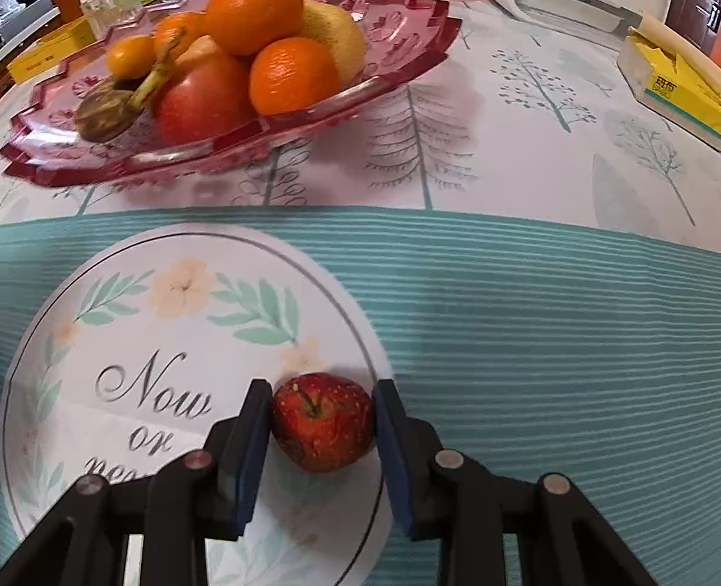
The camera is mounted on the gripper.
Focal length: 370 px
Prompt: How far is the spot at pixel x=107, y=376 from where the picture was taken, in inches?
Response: 5.2 inches.

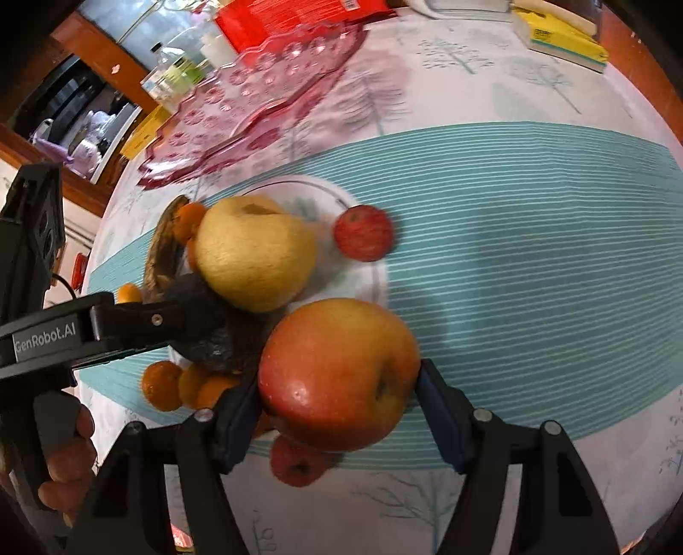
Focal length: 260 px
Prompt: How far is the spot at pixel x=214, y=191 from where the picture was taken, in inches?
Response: 9.2 inches.

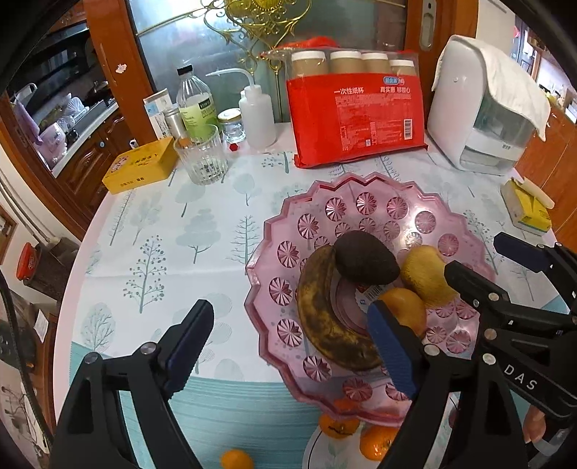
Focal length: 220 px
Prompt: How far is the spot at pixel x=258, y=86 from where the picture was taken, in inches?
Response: 13.5 inches.

